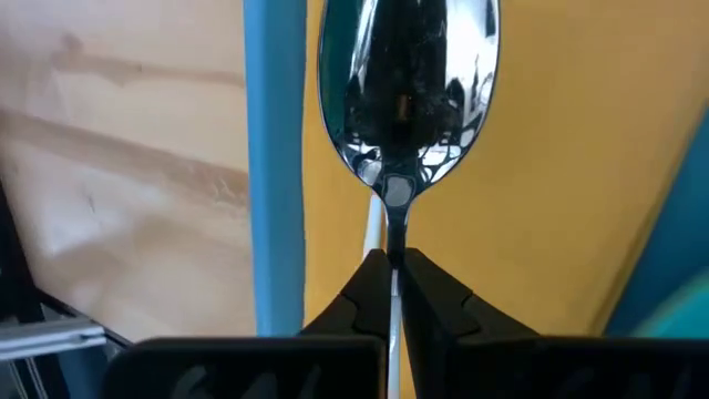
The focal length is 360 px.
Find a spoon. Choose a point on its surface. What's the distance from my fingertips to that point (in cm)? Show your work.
Where the fingertips would meet: at (390, 262), depth ≈ 10.9 cm
Spoon: at (407, 59), depth ≈ 8.2 cm
Forward = object depth − fingertip depth = 8.2 − 10.9 = -2.7 cm
Right of the fingertips ≈ 0.1 cm
Down from the fingertips ≈ -5.1 cm
Distance = √(forward² + right² + down²) = √((-2.7)² + 0.1² + (-5.1)²) = 5.8 cm
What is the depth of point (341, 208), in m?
0.145
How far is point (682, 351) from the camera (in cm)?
3.4
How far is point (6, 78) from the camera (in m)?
0.249
